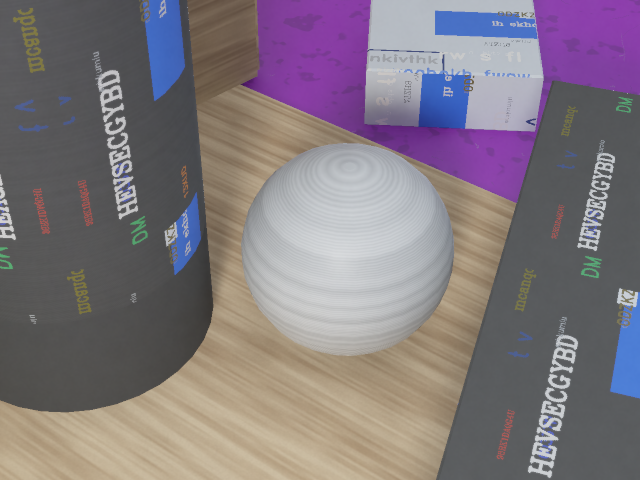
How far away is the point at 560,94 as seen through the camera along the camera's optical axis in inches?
14.98

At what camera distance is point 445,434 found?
34.2 centimetres

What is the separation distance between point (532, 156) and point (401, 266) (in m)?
0.063

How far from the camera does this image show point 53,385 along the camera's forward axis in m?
0.340

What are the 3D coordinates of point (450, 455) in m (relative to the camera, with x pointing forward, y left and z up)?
(0.270, -0.031, -0.052)

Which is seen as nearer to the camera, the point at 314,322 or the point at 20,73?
the point at 20,73

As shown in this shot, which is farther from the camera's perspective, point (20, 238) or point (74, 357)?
point (74, 357)

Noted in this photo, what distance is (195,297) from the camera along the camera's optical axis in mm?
354

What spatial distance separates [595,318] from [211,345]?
0.129 m

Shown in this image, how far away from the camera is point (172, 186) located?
0.316m

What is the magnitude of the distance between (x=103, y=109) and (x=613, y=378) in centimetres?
14.6

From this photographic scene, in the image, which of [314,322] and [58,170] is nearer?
[58,170]

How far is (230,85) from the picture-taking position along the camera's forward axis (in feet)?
1.560

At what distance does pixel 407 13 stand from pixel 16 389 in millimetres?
231

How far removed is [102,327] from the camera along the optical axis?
1.073 ft

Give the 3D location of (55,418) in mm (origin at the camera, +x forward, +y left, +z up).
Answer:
(346, 81, -55)

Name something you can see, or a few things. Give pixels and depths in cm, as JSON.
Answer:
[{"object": "ball", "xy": [347, 249], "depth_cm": 32.1}]

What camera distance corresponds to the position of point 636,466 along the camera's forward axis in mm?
268
